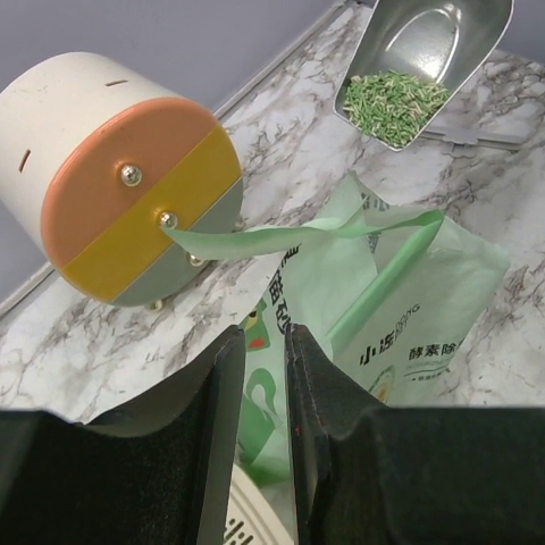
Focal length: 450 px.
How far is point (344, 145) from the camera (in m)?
0.646
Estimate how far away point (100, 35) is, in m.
0.558
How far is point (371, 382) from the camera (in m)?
0.290
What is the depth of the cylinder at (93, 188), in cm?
42.7
